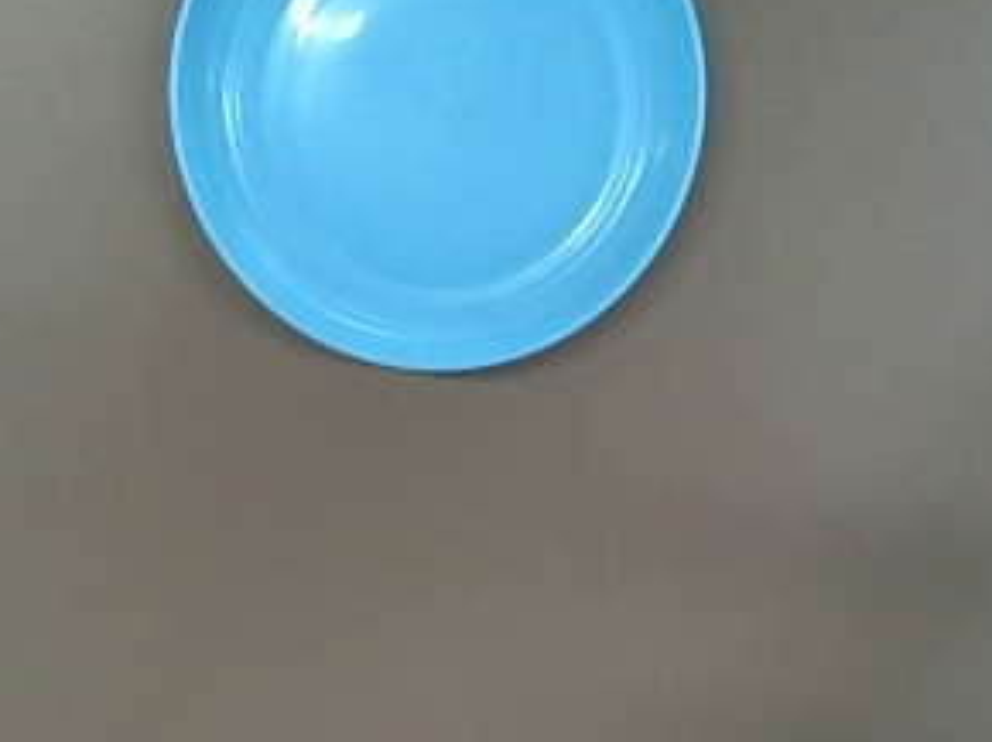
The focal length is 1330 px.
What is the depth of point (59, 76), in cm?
51.5
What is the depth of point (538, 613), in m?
0.57
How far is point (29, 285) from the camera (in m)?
0.54
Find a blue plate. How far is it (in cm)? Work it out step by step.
Position in the image: (436, 90)
Opposite edges: (169, 90), (706, 90)
Size in pixels = 706 - 169 = 537 px
Actual size: about 20.3 cm
Distance = focal length * actual size / size in pixels = 1330 * 20.3 / 537 = 50.3 cm
